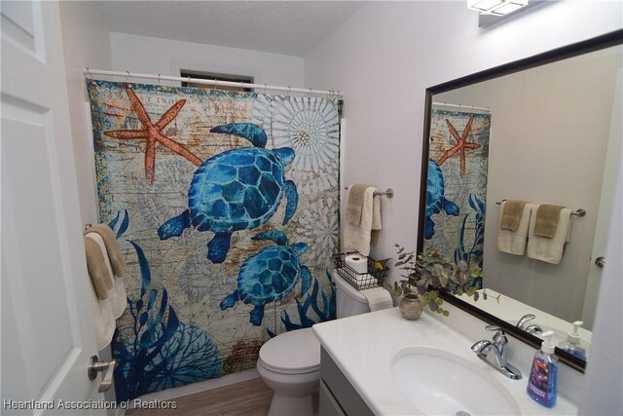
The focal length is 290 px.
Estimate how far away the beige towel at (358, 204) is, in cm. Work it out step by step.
Edges: (360, 183), (350, 223)
True size ≈ 25.2 cm
Apparent size = √((360 − 350)² + (223 − 183)²) = 41 px
Distance from the camera = focal length × true size / apparent size = 290 × 25.2 / 41 = 178.2 cm
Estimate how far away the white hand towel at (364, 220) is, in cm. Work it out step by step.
Edges: (368, 184), (359, 253)
True size ≈ 40.1 cm
Apparent size = √((368 − 359)² + (253 − 184)²) = 70 px
Distance from the camera = focal length × true size / apparent size = 290 × 40.1 / 70 = 166.1 cm
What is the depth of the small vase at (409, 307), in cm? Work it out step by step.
Edges: (410, 294), (410, 320)
True size ≈ 11.8 cm
Apparent size = 320 − 294 = 26 px
Distance from the camera = focal length × true size / apparent size = 290 × 11.8 / 26 = 131.6 cm
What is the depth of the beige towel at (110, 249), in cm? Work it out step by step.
Edges: (90, 226), (123, 275)
True size ≈ 25.1 cm
Apparent size = √((123 − 90)² + (275 − 226)²) = 59 px
Distance from the camera = focal length × true size / apparent size = 290 × 25.1 / 59 = 123.4 cm
